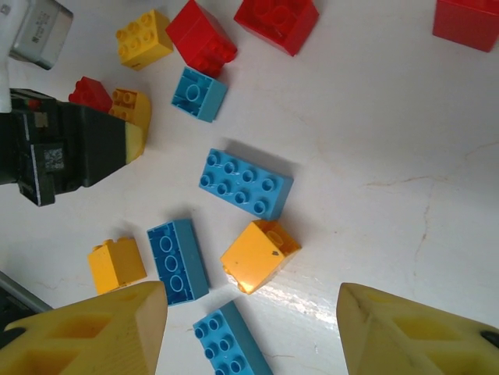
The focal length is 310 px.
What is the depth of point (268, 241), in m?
0.19
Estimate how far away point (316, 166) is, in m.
0.21
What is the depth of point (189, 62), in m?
0.23
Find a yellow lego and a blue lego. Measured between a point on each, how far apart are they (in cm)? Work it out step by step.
Yellow lego: pixel (263, 248), depth ~ 19.4 cm
Blue lego: pixel (232, 351), depth ~ 22.0 cm
Gap in the image plane ~ 8.3 cm
Depth gap = 22.0 - 19.4 = 2.6 cm
Total distance = sqrt(gap in the image plane**2 + depth gap**2) = sqrt(8.3**2 + 2.6**2) = 8.7 cm
